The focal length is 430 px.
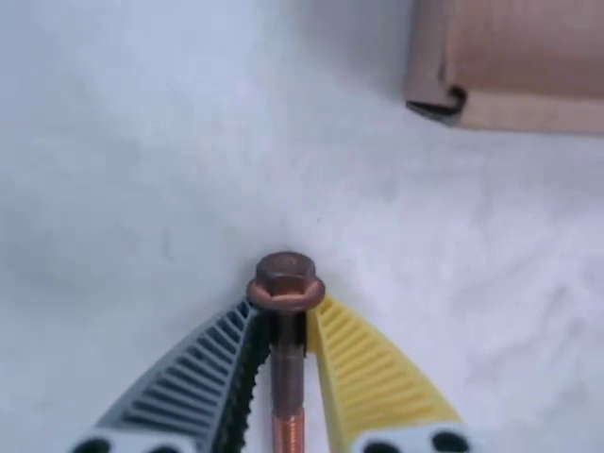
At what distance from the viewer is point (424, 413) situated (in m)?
0.081

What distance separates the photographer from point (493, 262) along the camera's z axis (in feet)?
0.387

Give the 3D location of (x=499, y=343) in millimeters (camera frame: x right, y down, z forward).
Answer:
(57, 34, 125)

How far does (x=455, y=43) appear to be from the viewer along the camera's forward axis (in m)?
0.101

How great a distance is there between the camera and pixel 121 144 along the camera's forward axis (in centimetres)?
11.3

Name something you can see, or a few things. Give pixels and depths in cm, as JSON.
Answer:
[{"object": "bolt", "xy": [285, 281], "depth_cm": 10.8}]

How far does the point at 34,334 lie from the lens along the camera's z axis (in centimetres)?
13.0

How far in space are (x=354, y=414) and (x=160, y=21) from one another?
9.9 cm

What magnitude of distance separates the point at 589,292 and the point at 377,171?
6.9 cm

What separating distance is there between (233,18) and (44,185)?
68 millimetres

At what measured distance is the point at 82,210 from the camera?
4.65 inches

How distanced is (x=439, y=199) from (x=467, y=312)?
1.37 inches

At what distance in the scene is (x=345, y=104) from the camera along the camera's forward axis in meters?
0.107

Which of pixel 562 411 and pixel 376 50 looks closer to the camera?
pixel 376 50

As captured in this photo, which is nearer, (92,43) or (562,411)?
(92,43)

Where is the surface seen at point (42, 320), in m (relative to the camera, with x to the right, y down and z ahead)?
(-0.078, 0.028, 0.129)

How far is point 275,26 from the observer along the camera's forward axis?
103 mm
